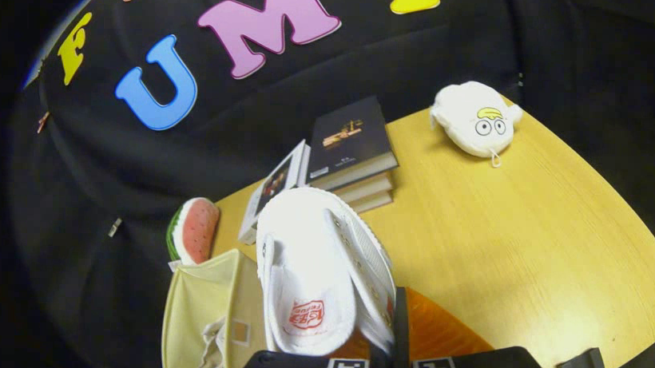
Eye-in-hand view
Is the spot at pixel (x=188, y=184) farther from the camera than the pale yellow storage box seen at (x=201, y=311)? Answer yes or no.
yes
Camera-to-wooden table seen at (x=513, y=239) range? A rough figure will do.
305 mm
Camera distance of the watermelon-slice toy seen at (x=195, y=230)? A rough figure will do.
682 mm
Along the viewing direction, how far away is the spot at pixel (x=536, y=159)? A rough figure will do.
367 mm
